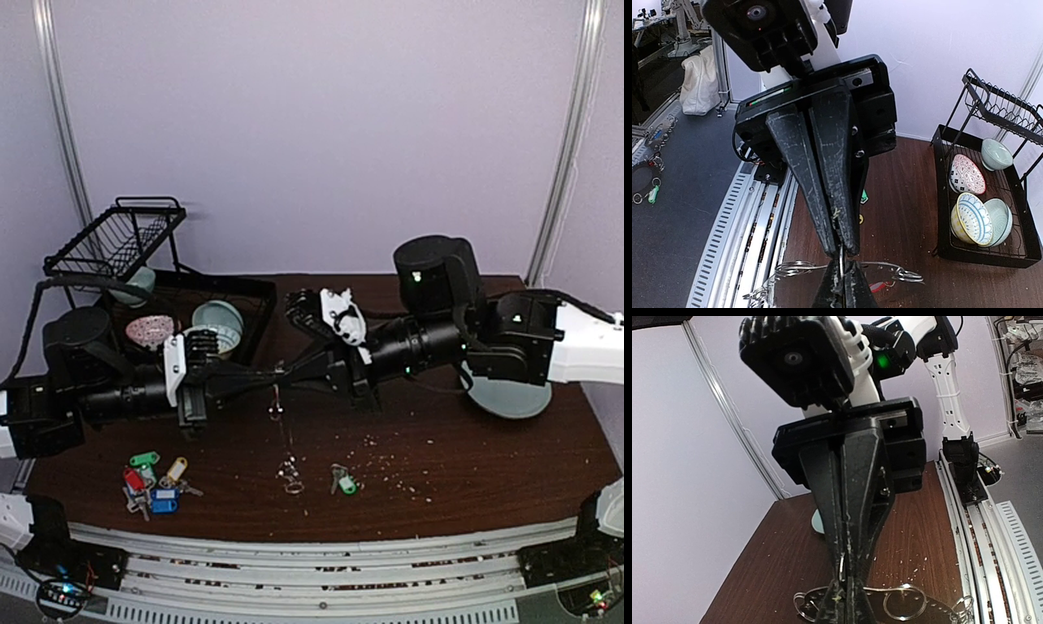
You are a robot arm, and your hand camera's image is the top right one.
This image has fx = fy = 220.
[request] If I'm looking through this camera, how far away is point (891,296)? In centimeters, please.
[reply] That's 32.3 cm.
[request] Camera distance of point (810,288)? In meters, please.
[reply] 0.318 m from the camera.
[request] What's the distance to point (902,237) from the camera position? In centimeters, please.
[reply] It's 41.4 cm away.
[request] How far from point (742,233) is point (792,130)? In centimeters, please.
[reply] I'd say 35.5 cm.
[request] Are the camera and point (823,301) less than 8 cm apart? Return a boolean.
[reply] True
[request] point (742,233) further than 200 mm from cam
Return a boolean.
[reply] True
